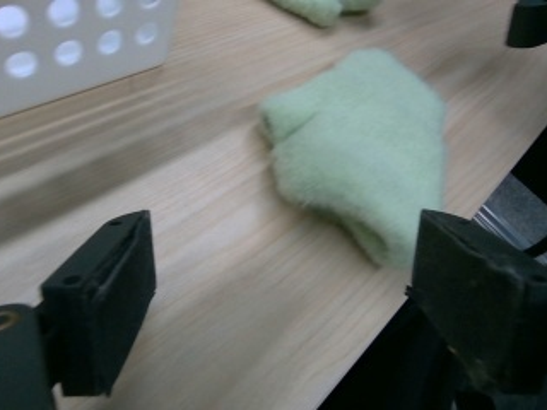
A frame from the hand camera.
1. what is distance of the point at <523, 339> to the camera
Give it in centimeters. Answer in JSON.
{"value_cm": 6.3}
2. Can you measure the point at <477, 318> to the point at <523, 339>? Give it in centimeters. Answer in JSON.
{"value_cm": 0.9}
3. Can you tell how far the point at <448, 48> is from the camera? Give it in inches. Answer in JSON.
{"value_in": 10.3}
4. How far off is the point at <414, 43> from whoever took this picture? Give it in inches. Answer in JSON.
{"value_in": 9.9}
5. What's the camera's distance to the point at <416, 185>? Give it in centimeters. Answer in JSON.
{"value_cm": 15.1}
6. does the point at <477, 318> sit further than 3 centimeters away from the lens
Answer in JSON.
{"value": true}
